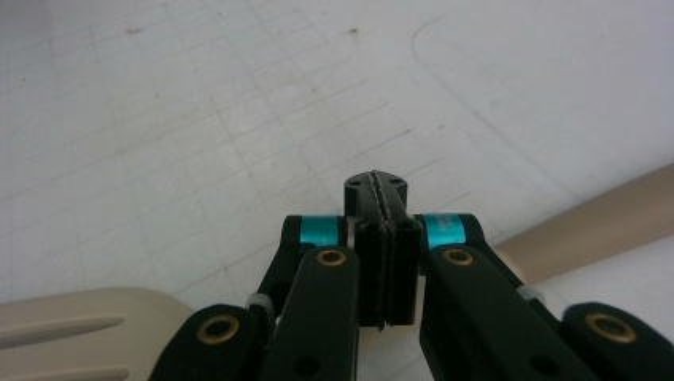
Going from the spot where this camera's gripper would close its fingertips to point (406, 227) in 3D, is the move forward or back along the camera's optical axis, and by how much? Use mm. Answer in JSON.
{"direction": "back", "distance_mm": 41}

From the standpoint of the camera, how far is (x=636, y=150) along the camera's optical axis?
0.14 m

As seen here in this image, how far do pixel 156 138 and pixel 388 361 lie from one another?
0.14m

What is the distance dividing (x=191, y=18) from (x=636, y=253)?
0.836 ft

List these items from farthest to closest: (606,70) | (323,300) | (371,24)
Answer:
1. (371,24)
2. (606,70)
3. (323,300)

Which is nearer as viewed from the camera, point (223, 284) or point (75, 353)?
point (75, 353)

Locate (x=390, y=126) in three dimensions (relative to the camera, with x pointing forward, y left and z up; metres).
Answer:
(0.156, -0.024, 0.029)

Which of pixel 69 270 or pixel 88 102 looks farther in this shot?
pixel 88 102

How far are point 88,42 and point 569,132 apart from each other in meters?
0.27

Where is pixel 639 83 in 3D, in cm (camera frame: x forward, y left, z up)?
(16.0, -14.1, 5.0)

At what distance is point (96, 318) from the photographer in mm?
94

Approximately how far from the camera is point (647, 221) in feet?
0.39

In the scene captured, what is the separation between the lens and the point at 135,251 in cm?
13.1

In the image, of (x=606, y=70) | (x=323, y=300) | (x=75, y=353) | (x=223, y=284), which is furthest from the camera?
(x=606, y=70)

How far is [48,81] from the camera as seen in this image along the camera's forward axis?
19.2cm

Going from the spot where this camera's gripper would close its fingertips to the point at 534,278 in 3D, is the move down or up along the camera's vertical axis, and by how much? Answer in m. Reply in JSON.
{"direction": "down", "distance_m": 0.020}

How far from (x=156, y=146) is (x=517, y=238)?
0.504ft

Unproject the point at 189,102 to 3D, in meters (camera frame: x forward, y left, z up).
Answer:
(0.174, 0.074, 0.044)

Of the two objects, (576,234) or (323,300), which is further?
(576,234)

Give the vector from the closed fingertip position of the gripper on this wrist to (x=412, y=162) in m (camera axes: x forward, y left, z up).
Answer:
(0.032, -0.023, 0.018)

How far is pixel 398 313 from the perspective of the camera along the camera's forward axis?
0.08 m

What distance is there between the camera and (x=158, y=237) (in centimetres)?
13.4

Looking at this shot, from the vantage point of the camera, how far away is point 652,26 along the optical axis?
0.18 m

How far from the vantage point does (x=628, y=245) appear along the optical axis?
11.8 cm

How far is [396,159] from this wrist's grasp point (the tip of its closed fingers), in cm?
4.2

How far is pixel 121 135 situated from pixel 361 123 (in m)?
0.12

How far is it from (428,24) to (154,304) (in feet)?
0.63
